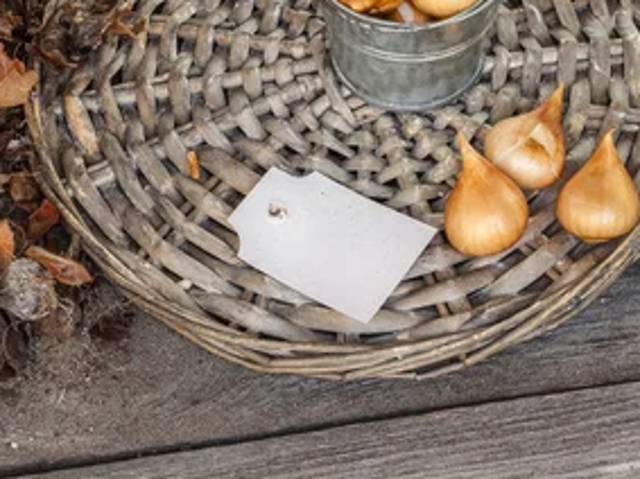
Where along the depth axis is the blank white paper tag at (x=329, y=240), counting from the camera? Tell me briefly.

The camera is 111.0 centimeters from the blank white paper tag at (x=329, y=240).

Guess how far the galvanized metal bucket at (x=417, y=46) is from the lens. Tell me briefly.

108.5 centimeters, roughly.

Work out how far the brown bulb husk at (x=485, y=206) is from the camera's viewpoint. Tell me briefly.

Depth: 107.3 centimeters.

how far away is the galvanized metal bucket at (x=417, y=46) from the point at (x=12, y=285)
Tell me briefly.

I get 22.7 centimeters.

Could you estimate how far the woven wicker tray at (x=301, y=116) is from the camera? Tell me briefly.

Estimated at 115.8 centimeters.

